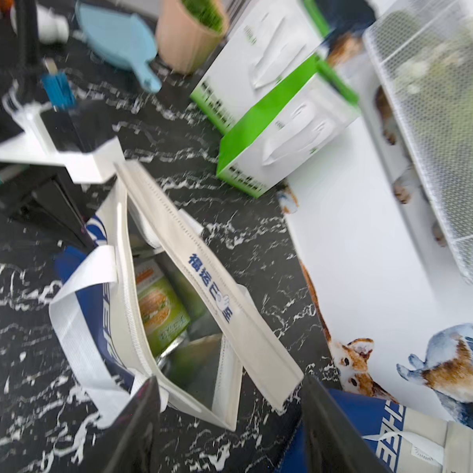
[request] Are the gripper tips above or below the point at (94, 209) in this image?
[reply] below
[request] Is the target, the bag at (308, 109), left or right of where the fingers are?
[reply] right
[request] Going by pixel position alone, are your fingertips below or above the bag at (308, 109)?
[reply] below
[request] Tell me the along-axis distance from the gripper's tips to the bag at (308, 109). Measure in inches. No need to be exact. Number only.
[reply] 16
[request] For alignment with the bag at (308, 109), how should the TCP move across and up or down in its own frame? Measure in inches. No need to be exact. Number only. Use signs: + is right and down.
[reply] (5, -3)
